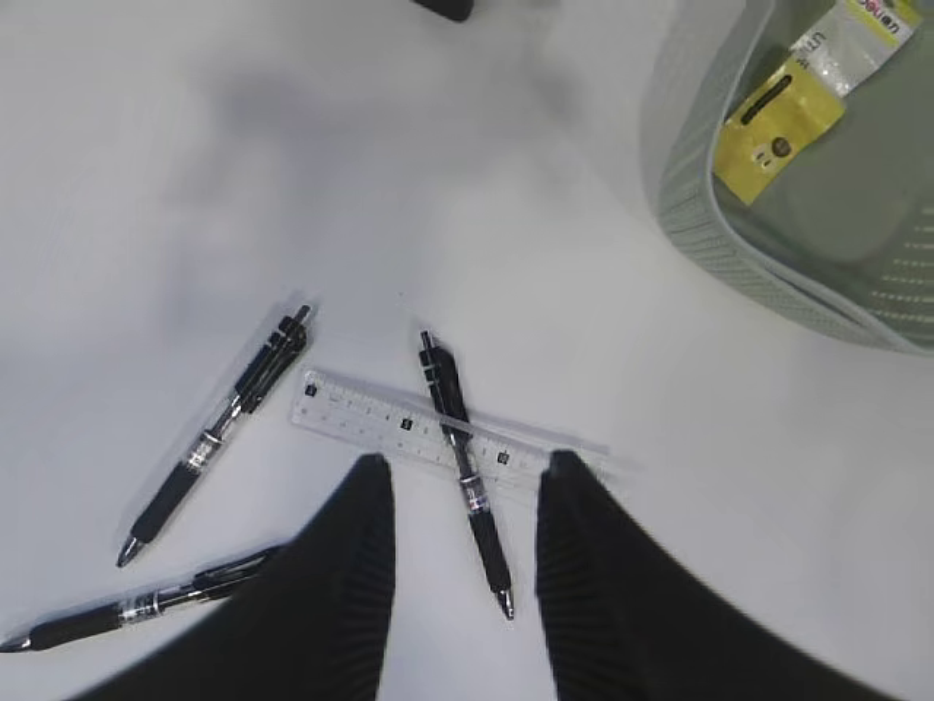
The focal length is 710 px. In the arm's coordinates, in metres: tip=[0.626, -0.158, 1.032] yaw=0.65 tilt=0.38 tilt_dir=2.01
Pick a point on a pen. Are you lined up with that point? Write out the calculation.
Pen: pixel (286, 342)
Going straight down, the gripper lands at: (415, 349)
Error right in the picture ≈ -0.062 m
Error up in the picture ≈ 0.004 m
Picture right, in the arm's axes = (cos(yaw), sin(yaw)) = (cos(0.65), sin(0.65)) = (0.796, 0.605)
Picture up, in the arm's axes = (-sin(yaw), cos(yaw)) = (-0.605, 0.796)
Move = error right * picture right + error up * picture up = -0.062 * (0.796, 0.605) + 0.004 * (-0.605, 0.796) = (-0.052, -0.034) m
Goal = tip + move = (0.626, -0.158) + (-0.052, -0.034) = (0.574, -0.192) m
Distance to move = sqrt((-0.052)^2 + (-0.034)^2) = 0.062 m
Lined up (within 0.02 m)? 0.062 >= 0.02, so no
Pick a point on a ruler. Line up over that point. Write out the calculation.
Ruler: pixel (365, 415)
Going straight down, the gripper lands at: (415, 349)
Error right in the picture ≈ -0.025 m
Error up in the picture ≈ -0.033 m
Picture right, in the arm's axes = (cos(yaw), sin(yaw)) = (cos(0.65), sin(0.65)) = (0.796, 0.605)
Picture up, in the arm's axes = (-sin(yaw), cos(yaw)) = (-0.605, 0.796)
Move = error right * picture right + error up * picture up = -0.025 * (0.796, 0.605) + (-0.033) * (-0.605, 0.796) = (0.000, -0.041) m
Goal = tip + move = (0.626, -0.158) + (0.000, -0.041) = (0.626, -0.199) m
Distance to move = sqrt(0.000^2 + (-0.041)^2) = 0.041 m
Lined up already (within 0.02 m)? 0.041 >= 0.02, so no
